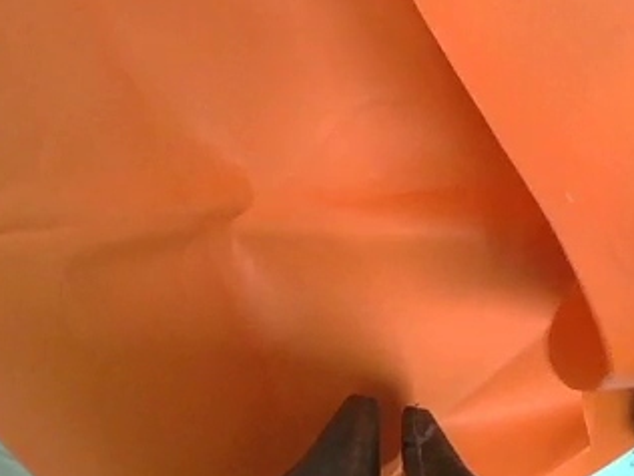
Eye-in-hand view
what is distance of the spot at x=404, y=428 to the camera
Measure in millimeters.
roughly 134 mm
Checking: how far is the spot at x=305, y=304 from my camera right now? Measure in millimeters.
roughly 140 mm
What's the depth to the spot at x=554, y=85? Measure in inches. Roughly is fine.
roughly 6 in
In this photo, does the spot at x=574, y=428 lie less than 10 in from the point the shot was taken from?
yes
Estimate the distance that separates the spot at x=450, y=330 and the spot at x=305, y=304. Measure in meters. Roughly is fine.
roughly 0.03 m
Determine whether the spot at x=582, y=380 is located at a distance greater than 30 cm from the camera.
no
